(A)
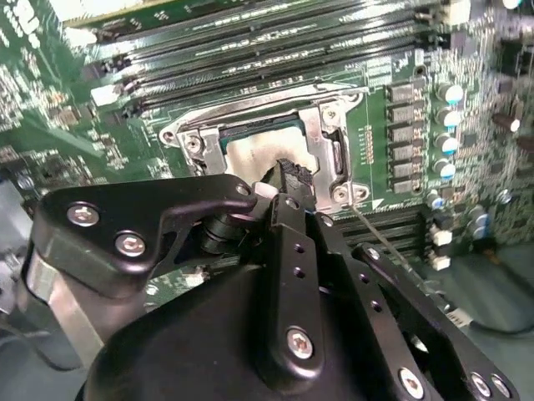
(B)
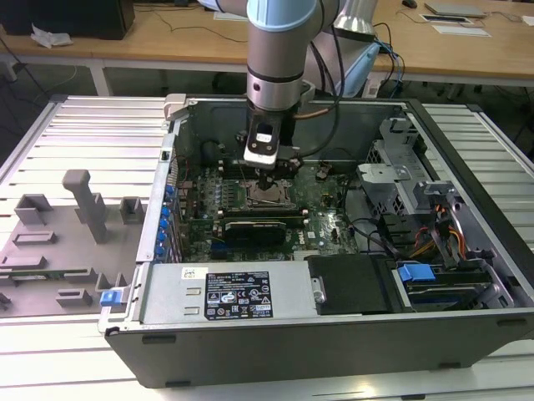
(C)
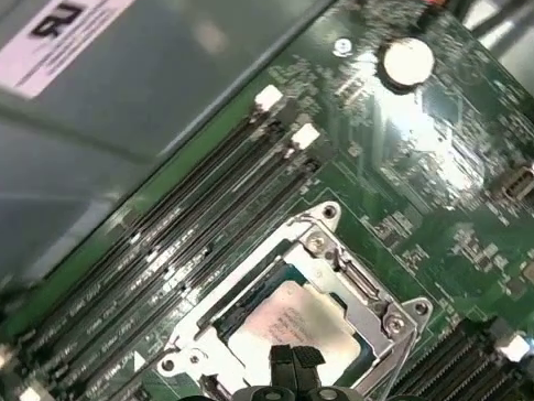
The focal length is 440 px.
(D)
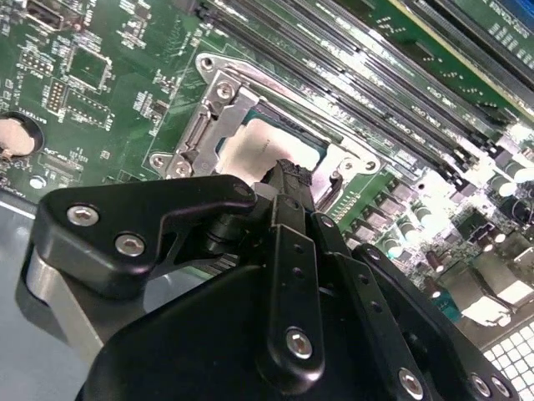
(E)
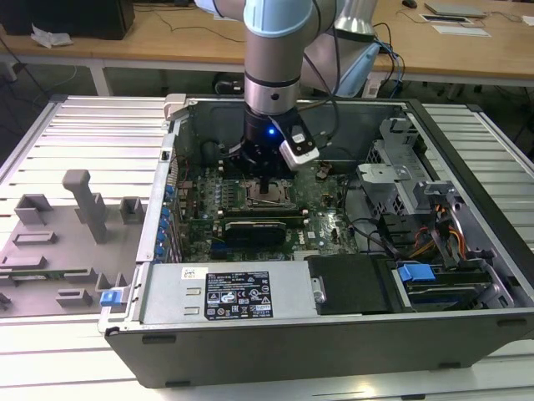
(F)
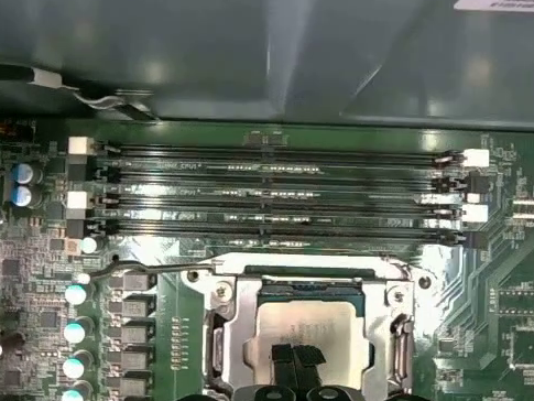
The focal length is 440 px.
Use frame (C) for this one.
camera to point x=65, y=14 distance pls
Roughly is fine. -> 0.07 metres.
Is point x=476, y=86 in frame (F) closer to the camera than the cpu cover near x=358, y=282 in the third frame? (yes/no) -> Yes.
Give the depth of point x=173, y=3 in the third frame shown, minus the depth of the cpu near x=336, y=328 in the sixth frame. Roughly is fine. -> -0.07 metres.
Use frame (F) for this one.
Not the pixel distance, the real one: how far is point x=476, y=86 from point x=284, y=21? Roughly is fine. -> 0.07 metres.
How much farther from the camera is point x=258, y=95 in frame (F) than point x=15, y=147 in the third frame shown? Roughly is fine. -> 0.06 metres.
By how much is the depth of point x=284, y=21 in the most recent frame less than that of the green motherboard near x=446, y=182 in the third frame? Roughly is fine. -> 0.09 metres.
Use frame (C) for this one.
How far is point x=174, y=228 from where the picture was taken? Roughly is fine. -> 0.18 metres.
